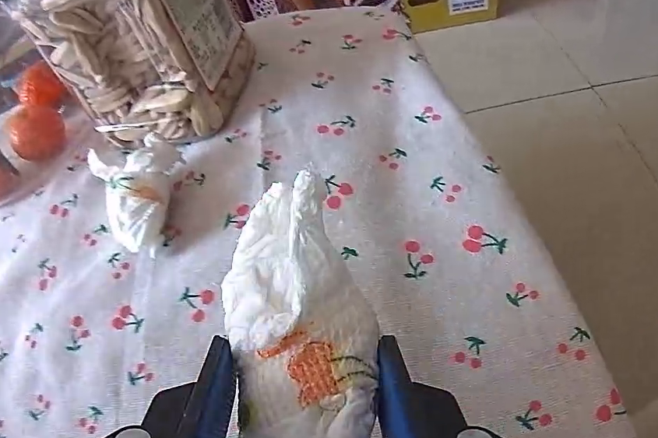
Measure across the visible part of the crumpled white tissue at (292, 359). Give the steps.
Physical span ≈ 3.2 cm
Edge pixels: (238, 365), (377, 352)
Span in pixels = √((377 − 238)² + (365 − 352)²) = 140 px
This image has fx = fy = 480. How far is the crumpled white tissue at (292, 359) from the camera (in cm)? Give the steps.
Depth = focal length × physical span ÷ span in pixels = 480 × 3.2 ÷ 140 = 11.0 cm
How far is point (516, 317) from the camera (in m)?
0.17
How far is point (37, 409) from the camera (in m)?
0.19
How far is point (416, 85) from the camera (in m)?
0.24
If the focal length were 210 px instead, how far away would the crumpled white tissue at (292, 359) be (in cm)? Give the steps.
Depth = focal length × physical span ÷ span in pixels = 210 × 3.2 ÷ 140 = 4.8 cm
